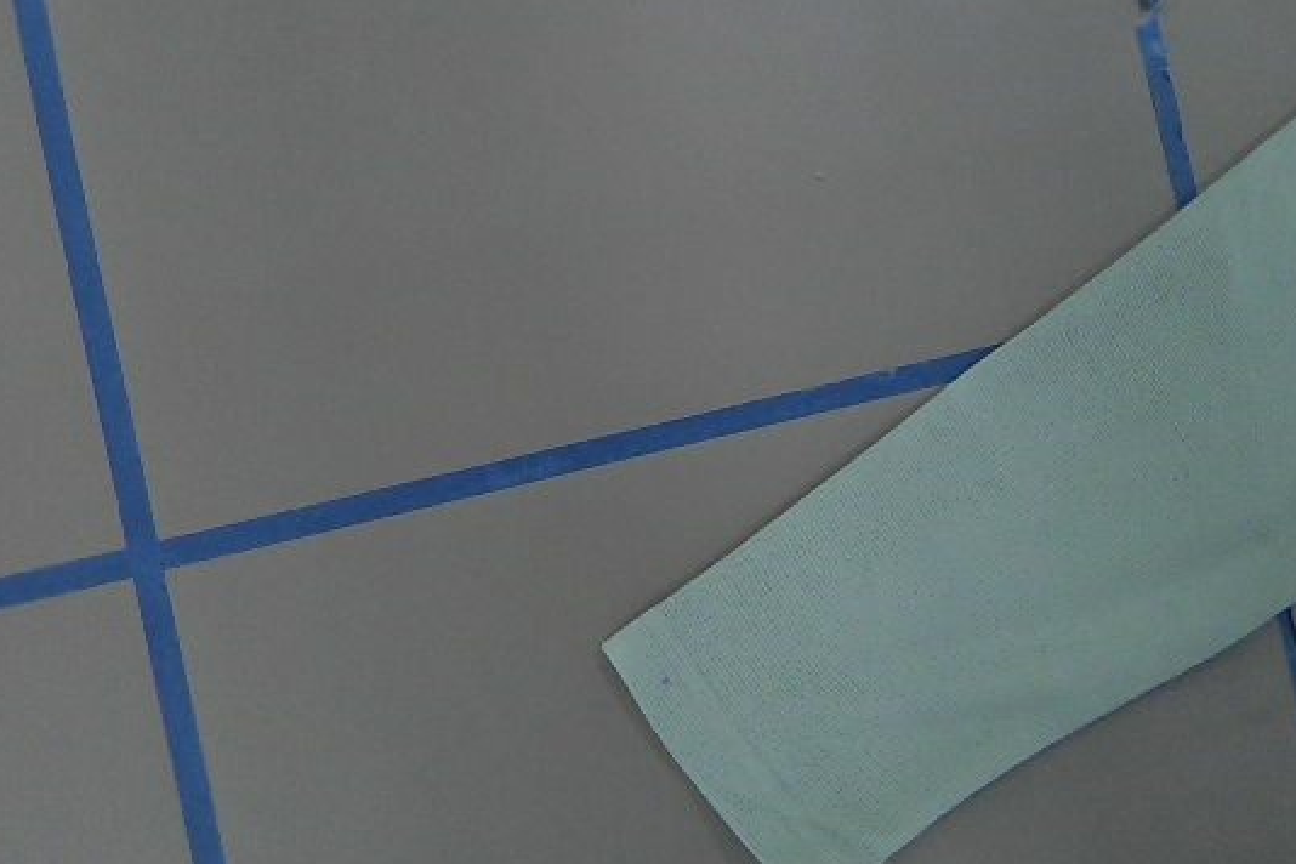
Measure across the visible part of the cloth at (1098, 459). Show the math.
Real size ~ 14.3 cm
Endpoints: (1009, 342), (1236, 639)
Size in the image = sqrt((1236 - 1009)**2 + (639 - 342)**2) = 374 px
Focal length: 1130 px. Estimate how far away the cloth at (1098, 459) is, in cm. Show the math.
Distance from the camera = focal length * real size / size in the image = 1130 * 14.3 / 374 = 43.2 cm
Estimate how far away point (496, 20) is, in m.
0.40
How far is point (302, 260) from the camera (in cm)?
38.8
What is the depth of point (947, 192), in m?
0.42
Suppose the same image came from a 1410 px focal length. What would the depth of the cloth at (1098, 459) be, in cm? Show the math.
Distance from the camera = focal length * real size / size in the image = 1410 * 14.3 / 374 = 53.9 cm
